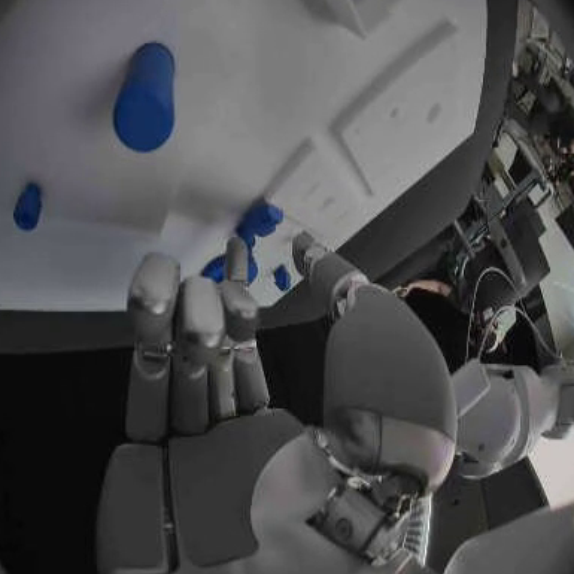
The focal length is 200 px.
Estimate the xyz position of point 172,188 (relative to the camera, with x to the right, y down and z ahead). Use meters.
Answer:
(-0.068, -0.048, 0.103)

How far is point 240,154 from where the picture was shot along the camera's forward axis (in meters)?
0.11

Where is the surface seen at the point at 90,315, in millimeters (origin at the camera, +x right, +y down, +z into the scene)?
(-214, 23, 150)

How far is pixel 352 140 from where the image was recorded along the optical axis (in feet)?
0.41

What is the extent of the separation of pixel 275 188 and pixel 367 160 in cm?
8.2

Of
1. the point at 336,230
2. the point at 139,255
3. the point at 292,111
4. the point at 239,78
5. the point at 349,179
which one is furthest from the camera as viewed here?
the point at 336,230

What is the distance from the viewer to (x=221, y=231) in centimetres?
15.7

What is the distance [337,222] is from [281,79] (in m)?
0.15

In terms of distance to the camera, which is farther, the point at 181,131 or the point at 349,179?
the point at 349,179

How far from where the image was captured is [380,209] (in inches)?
9.52

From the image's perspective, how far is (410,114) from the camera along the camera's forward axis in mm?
119

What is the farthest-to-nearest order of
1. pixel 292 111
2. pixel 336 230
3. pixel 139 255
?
pixel 336 230 > pixel 139 255 > pixel 292 111

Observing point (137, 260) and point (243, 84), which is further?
point (137, 260)

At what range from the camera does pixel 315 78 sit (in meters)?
0.09

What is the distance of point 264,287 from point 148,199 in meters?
0.20

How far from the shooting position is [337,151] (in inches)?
5.37

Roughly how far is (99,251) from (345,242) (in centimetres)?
29.8

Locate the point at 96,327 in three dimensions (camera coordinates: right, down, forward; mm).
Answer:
(-232, 38, 172)

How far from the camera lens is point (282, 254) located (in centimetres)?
23.2

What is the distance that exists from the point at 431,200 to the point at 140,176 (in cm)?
41.0

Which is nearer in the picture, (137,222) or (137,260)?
(137,222)

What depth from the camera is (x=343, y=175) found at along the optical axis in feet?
0.51

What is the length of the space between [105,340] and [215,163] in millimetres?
268
